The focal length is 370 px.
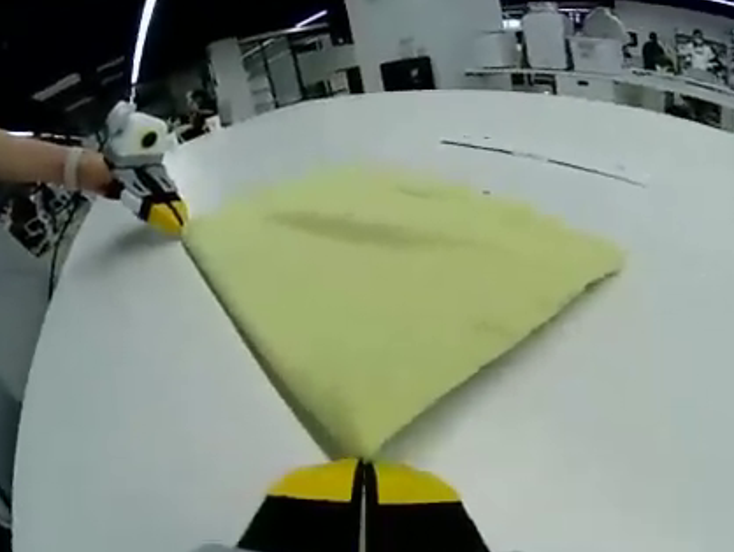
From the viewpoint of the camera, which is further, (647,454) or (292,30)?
(292,30)

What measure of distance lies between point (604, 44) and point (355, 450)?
7.996 ft

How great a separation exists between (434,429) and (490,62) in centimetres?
270.1

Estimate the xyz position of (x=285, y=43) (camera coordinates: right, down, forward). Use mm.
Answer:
(-1292, -3779, 5027)

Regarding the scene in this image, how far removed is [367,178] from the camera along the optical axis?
0.397 m

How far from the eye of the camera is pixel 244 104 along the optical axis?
17.483 feet

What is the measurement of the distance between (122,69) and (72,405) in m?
6.437

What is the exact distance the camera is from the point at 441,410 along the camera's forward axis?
5.57 inches

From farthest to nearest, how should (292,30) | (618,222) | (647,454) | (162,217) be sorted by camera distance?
1. (292,30)
2. (162,217)
3. (618,222)
4. (647,454)

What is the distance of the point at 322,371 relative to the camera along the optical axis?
164 mm

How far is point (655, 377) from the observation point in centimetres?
12.6

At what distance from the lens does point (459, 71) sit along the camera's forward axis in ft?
8.449

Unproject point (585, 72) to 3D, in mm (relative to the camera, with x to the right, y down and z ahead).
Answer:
(1290, -1205, 1664)

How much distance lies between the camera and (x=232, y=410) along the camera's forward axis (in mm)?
160

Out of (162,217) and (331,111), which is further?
(331,111)

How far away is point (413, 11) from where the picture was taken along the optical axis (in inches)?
91.25

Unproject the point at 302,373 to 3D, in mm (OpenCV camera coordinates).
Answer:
(-30, 46, 168)

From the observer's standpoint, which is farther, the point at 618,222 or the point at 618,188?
the point at 618,188

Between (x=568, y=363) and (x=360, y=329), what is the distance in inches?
4.00

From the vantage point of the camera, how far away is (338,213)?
32.1 centimetres

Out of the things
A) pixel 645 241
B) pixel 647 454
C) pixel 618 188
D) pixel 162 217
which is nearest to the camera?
pixel 647 454

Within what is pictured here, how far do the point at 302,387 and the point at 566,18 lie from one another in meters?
2.577

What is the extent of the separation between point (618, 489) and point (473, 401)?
7.2cm
